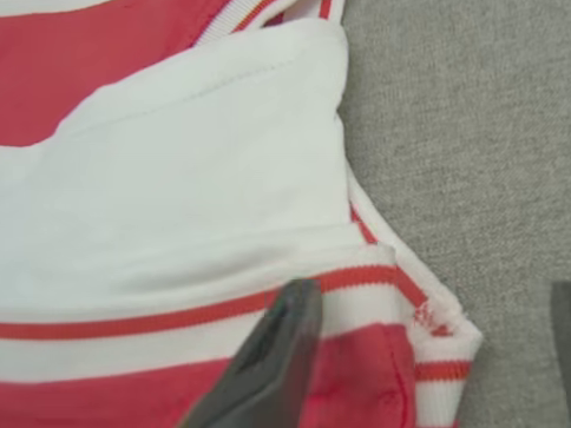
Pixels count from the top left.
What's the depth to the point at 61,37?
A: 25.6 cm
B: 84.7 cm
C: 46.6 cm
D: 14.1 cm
A
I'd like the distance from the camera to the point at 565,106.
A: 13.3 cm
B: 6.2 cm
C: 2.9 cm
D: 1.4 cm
A
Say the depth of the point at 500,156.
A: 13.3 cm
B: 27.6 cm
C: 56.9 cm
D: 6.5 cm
A
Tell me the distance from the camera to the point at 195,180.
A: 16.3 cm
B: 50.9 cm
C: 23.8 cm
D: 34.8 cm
A
